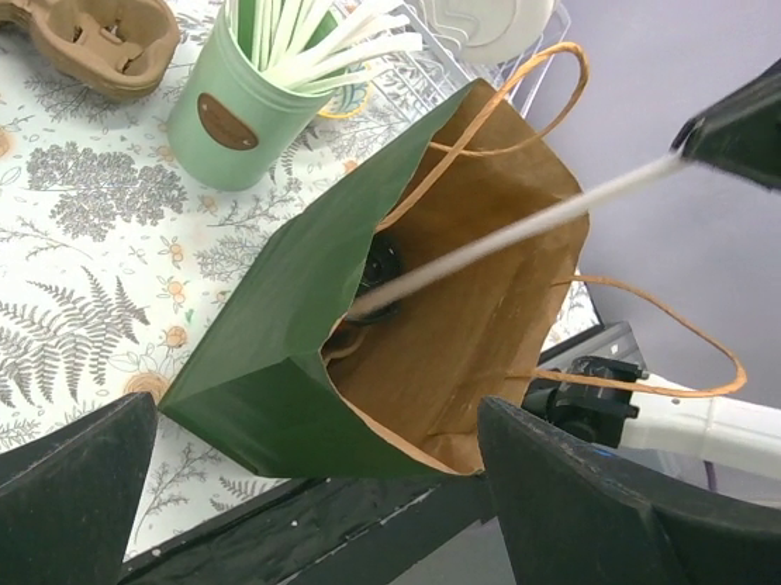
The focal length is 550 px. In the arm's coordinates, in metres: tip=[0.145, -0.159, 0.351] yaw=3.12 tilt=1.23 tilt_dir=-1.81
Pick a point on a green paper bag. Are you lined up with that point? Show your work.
Green paper bag: at (389, 411)
Spot straight below the gripper: (92, 472)
Gap right in the picture ≈ 0.159 m
Gap up in the picture ≈ 0.039 m
Picture right, in the arm's axes = (cos(yaw), sin(yaw)) = (cos(3.12), sin(3.12)) = (-1.000, 0.022)
Picture up, in the arm's axes = (-sin(yaw), cos(yaw)) = (-0.022, -1.000)
Move = gap right × picture right + gap up × picture up = 0.159 × (-1.000, 0.022) + 0.039 × (-0.022, -1.000) = (-0.160, -0.036) m
Goal = tip + move = (0.145, -0.159) + (-0.160, -0.036) = (-0.015, -0.195) m
Distance to move = √((-0.160)² + (-0.036)²) = 0.164 m
Lined up (within 0.02 m)? 0.164 ≥ 0.02, so no
